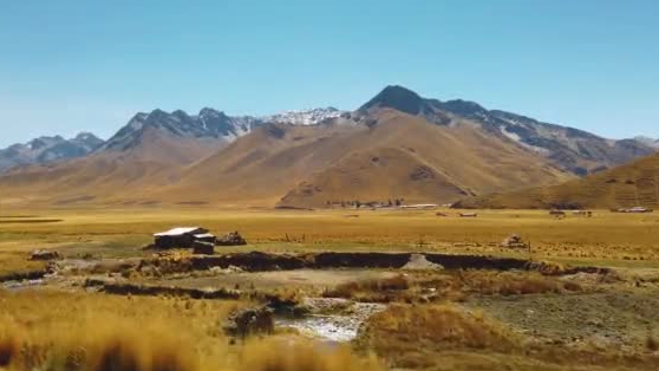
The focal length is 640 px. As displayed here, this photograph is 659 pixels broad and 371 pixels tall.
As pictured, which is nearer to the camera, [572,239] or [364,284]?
[364,284]

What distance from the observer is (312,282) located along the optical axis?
40907mm

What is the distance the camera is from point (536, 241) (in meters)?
69.4

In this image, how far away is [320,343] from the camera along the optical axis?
21331 millimetres

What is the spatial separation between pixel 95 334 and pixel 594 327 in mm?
19469

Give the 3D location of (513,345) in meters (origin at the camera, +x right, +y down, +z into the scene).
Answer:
(6.24, 5.44, 21.78)

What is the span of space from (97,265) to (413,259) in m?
24.0

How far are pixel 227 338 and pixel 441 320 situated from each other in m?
8.49

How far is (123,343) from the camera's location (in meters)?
13.6

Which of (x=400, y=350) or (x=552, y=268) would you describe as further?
(x=552, y=268)

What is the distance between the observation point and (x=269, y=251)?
55323 mm

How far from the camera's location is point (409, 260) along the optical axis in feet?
163

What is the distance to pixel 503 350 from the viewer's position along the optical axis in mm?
21154

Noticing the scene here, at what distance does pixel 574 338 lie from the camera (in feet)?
76.2

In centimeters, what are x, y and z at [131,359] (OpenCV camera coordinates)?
(-411, 362, 1335)

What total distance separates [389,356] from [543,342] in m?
6.34

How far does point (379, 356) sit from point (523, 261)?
29305 millimetres

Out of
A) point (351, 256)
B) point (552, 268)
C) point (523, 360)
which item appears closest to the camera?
point (523, 360)

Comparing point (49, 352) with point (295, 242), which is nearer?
point (49, 352)

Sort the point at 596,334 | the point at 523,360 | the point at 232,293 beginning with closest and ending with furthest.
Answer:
the point at 523,360
the point at 596,334
the point at 232,293

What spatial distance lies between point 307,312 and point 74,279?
62.1ft

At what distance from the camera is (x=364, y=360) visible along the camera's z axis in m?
15.1

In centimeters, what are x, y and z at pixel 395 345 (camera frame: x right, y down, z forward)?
(221, 540, 2165)
